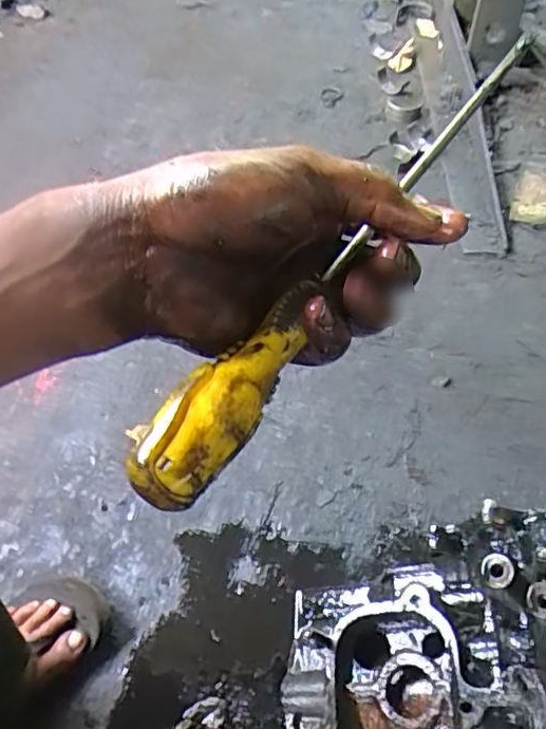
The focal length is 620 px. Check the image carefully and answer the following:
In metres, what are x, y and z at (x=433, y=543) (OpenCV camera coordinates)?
(0.104, 0.116, 0.392)

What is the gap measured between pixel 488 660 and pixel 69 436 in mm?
614

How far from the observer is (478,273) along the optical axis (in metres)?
0.982

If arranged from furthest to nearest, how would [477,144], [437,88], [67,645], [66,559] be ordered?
[437,88], [477,144], [66,559], [67,645]

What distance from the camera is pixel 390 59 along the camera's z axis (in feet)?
4.969

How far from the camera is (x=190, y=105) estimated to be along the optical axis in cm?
138.6

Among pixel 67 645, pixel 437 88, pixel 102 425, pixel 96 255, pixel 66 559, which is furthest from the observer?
pixel 437 88

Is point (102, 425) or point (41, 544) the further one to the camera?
point (102, 425)

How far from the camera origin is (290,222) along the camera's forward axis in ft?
0.725

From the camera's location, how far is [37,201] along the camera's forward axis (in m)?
0.216

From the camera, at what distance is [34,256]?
215mm

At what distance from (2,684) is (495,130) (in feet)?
3.858

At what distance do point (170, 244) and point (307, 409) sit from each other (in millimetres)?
653

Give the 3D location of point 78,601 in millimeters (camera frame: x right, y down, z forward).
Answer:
(-214, 262, 682)

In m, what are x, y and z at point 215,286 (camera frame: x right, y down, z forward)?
(-0.021, -0.028, 0.226)

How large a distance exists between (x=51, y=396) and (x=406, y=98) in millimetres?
975

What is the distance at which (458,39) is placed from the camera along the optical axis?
1.416m

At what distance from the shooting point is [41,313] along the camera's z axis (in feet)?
0.715

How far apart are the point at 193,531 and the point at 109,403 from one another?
0.236 m

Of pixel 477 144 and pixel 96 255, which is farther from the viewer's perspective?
pixel 477 144

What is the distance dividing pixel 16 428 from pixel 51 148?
2.307ft

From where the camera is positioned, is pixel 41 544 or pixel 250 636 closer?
pixel 250 636

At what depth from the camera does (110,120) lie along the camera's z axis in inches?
53.40
